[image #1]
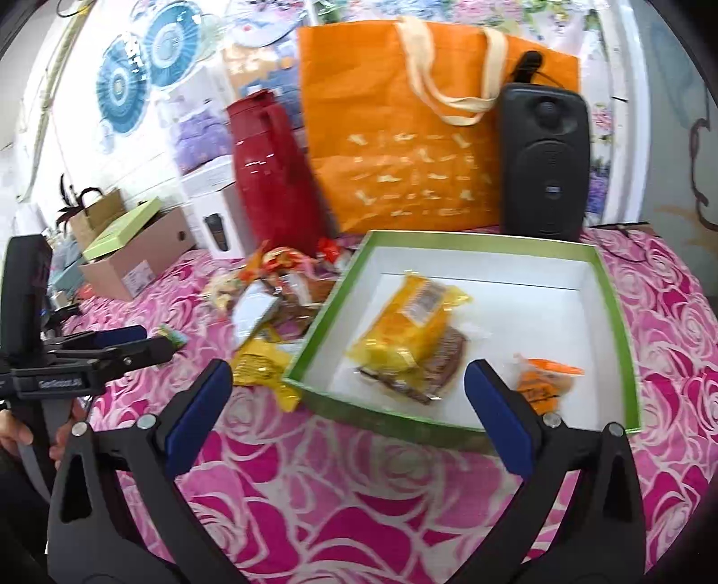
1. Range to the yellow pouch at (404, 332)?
206mm
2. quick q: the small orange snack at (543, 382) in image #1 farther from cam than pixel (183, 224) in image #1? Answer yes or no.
no
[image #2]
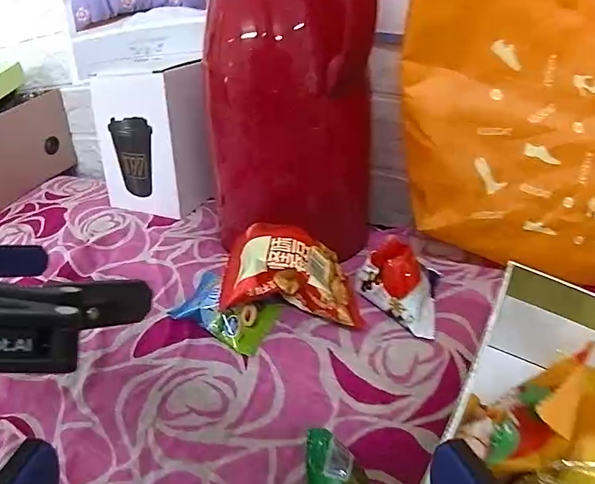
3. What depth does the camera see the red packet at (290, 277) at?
279mm
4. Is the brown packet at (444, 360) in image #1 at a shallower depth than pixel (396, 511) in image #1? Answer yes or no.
no
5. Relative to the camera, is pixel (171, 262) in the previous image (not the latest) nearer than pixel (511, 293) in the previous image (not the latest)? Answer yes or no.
no
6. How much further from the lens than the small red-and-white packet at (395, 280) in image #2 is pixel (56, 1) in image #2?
157mm
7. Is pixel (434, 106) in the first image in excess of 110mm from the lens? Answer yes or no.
yes
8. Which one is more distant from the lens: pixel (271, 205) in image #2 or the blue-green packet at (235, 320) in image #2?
pixel (271, 205) in image #2
